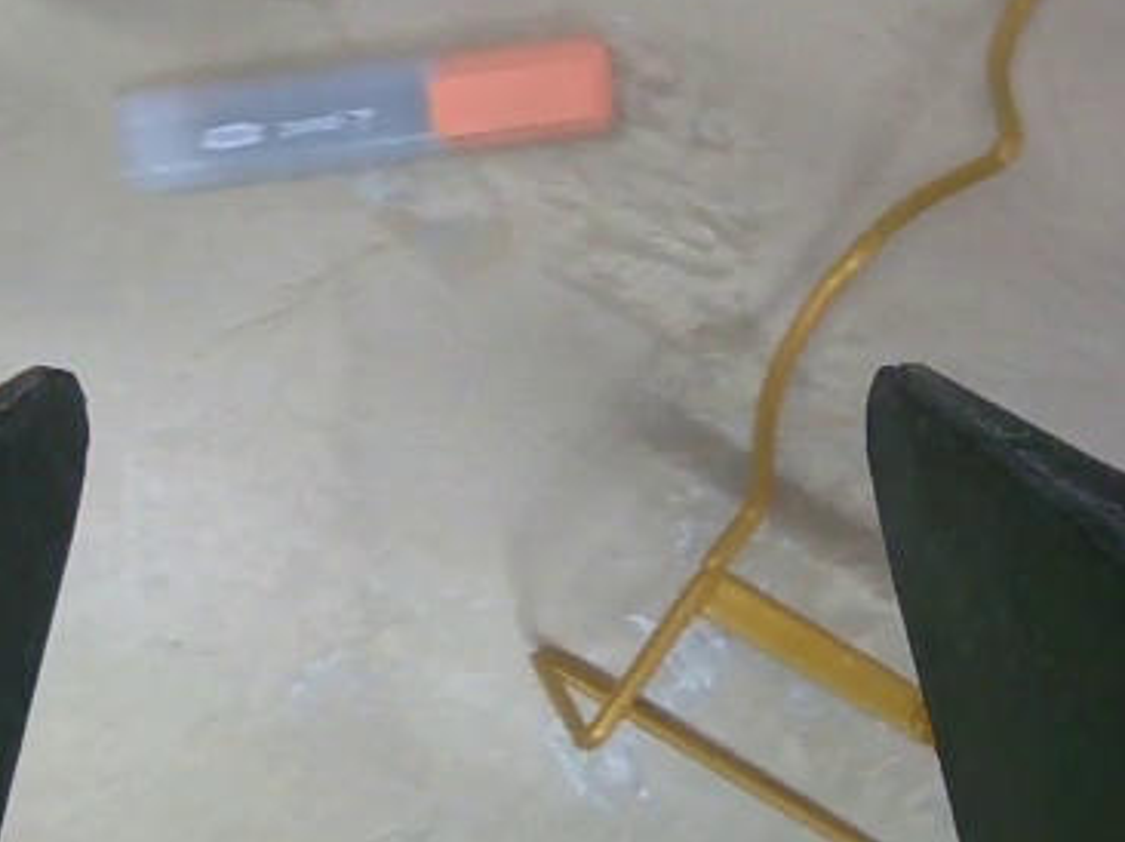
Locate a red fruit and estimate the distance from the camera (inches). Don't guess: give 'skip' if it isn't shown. skip
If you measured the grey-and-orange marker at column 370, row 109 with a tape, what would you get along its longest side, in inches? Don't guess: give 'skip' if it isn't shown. 4.6 inches
